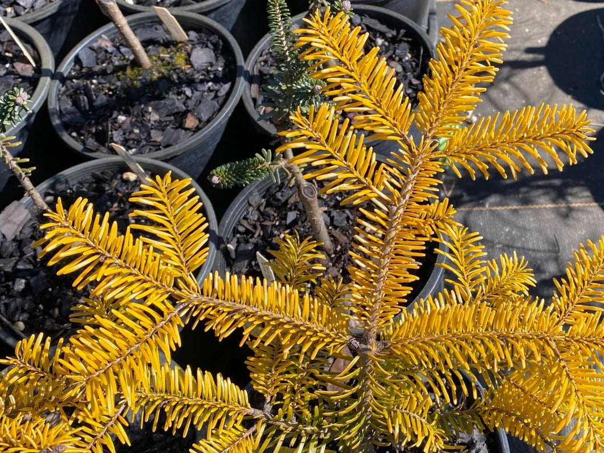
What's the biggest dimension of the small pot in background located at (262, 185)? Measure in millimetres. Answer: 190 mm.
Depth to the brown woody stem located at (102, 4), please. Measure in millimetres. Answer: 683 mm.
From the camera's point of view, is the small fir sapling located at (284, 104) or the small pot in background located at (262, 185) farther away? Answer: The small pot in background.
